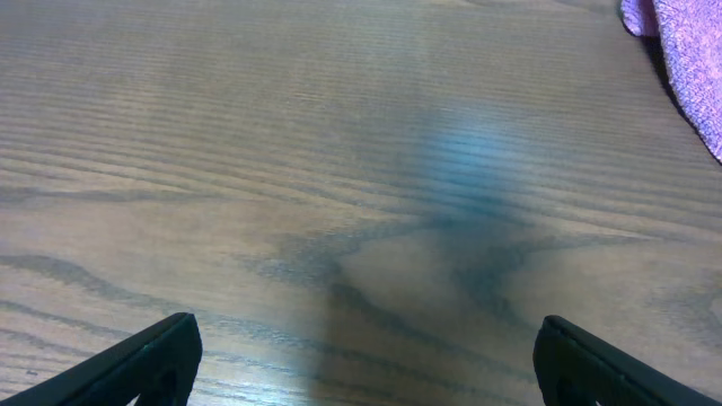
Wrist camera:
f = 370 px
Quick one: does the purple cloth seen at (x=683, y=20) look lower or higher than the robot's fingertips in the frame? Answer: The purple cloth seen at (x=683, y=20) is higher in the frame.
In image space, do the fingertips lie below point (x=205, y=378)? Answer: No.
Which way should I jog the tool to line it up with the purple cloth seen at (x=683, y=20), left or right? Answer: Confirmed: right.
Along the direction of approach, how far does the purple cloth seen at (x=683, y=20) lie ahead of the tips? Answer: About 0.207 m.
